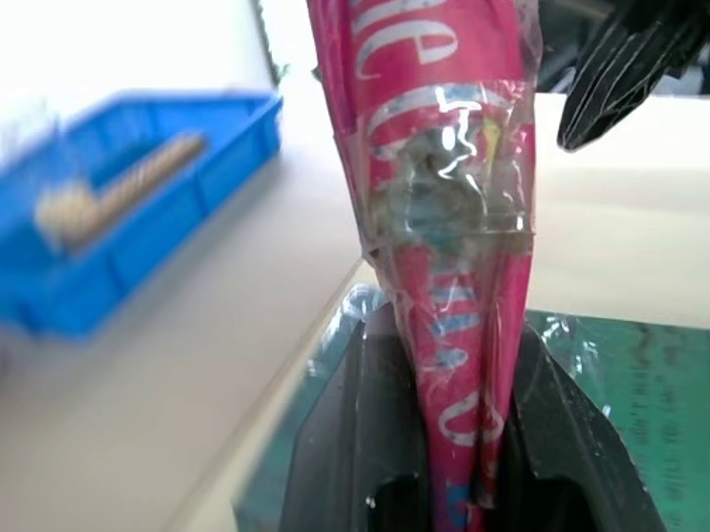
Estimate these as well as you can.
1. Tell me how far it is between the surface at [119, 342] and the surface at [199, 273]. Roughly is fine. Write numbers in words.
nine centimetres
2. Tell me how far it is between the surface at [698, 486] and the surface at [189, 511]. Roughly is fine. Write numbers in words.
twenty-five centimetres
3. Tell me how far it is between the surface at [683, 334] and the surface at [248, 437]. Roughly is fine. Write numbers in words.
twenty-five centimetres
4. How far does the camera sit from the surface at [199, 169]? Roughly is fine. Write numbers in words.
fifty centimetres
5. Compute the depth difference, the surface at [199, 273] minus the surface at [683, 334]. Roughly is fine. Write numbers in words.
seventeen centimetres
